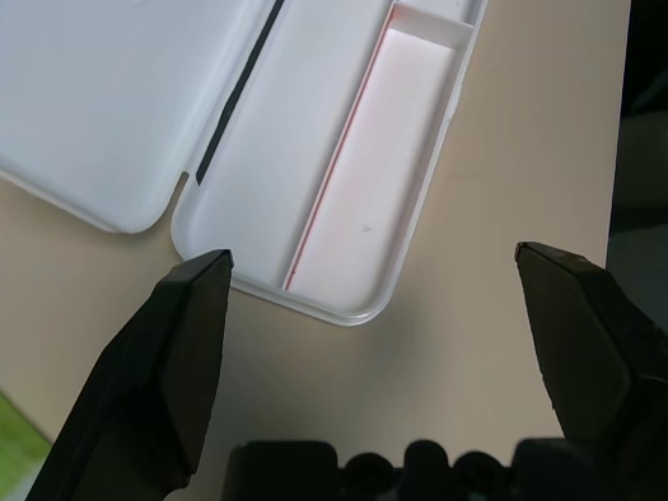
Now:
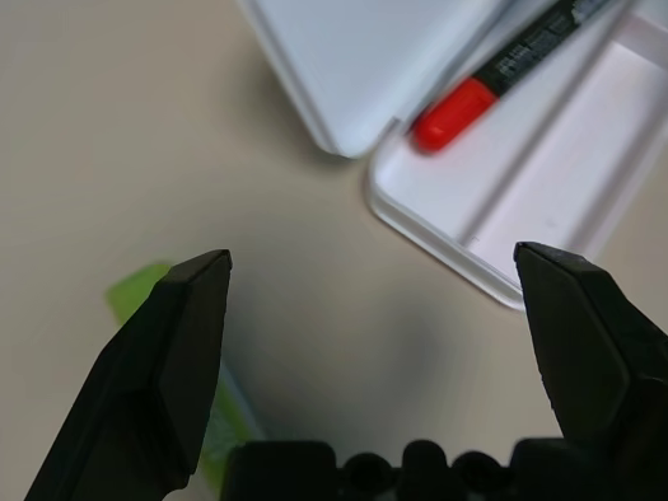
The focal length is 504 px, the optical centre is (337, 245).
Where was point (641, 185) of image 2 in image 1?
[444, 168]
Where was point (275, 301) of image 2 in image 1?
hidden
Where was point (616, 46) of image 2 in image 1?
[392, 32]
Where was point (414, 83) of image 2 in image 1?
[194, 128]
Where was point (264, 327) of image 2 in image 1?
hidden
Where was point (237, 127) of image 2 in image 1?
[24, 220]
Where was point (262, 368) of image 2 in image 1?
hidden
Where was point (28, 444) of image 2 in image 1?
out of view
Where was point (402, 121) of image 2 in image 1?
[193, 171]
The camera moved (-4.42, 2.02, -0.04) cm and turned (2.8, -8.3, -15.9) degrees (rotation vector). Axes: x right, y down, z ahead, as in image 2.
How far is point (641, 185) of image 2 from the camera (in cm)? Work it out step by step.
Same point in image 1: (444, 168)
Lens distortion: small
Without the rotation = (444, 168) rotated by (-2.8, 8.3, 15.9) degrees = (536, 234)
Parallax in x = 536 - 641 = -105 px
Pixels from centre = 536 - 337 = 199 px
Depth = (focal length * move right - pixels from centre * move ahead) / parallax = (504 * (-4.42) - 199 * (-0.04)) / (-105) = (-2227.68 - (-7.96)) / (-105) = -2219.72 / (-105) = 21.1 cm
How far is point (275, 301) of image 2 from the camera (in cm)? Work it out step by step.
Same point in image 1: hidden, so can't triangulate
Estimated depth ≈ 18.7 cm
